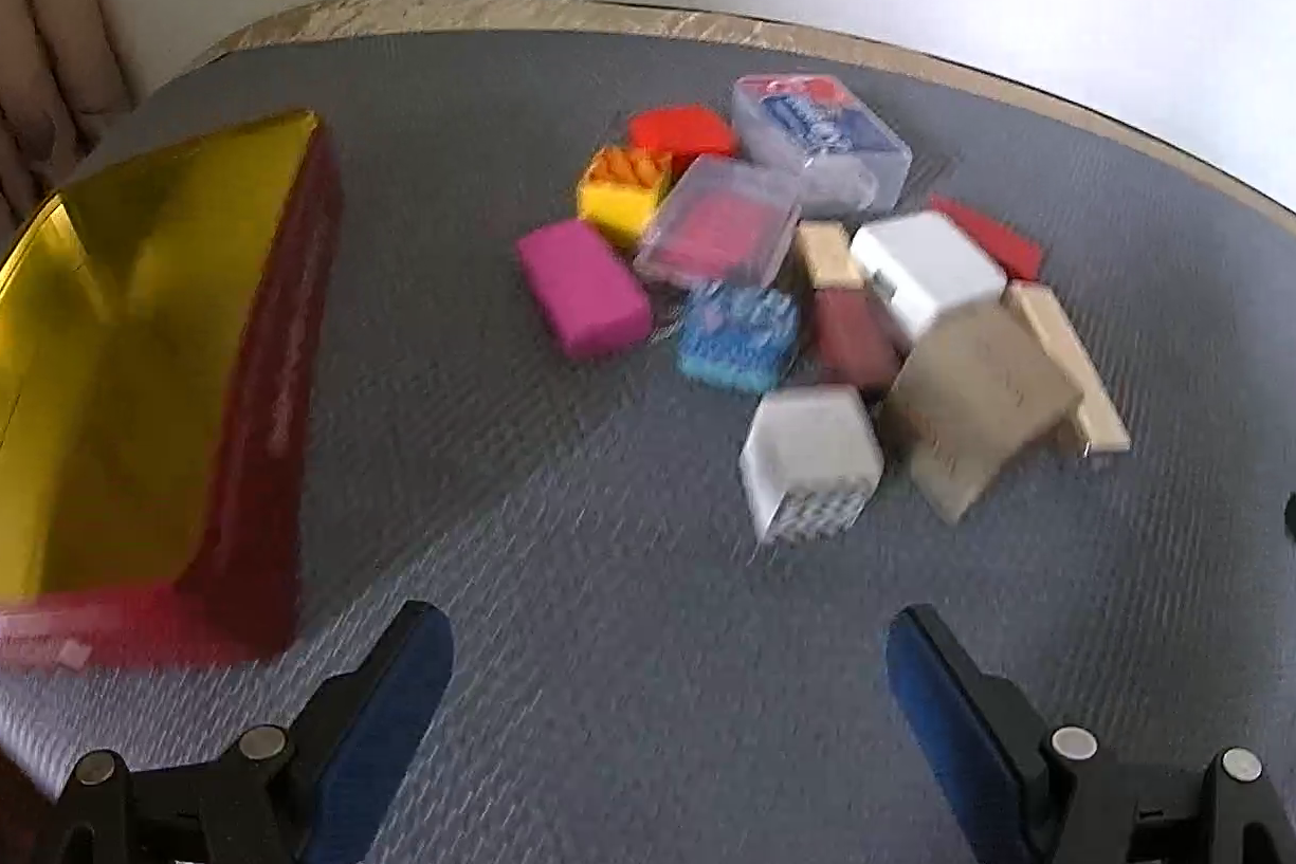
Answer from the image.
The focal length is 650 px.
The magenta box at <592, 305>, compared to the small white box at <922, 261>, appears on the left side in the image.
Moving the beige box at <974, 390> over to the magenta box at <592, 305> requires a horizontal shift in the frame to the left.
